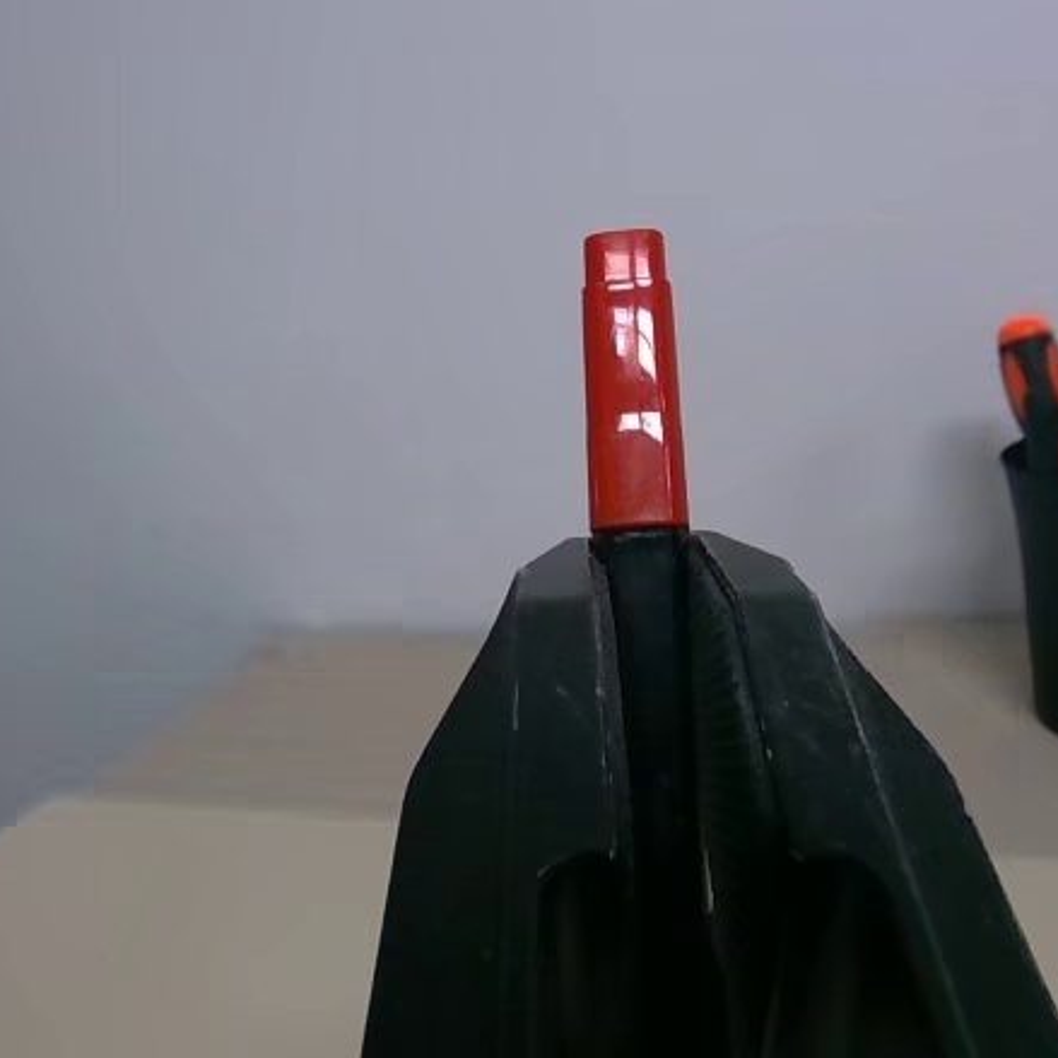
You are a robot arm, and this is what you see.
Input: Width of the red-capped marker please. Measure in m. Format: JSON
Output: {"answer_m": 0.010}
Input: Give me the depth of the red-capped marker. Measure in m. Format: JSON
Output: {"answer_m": 0.105}
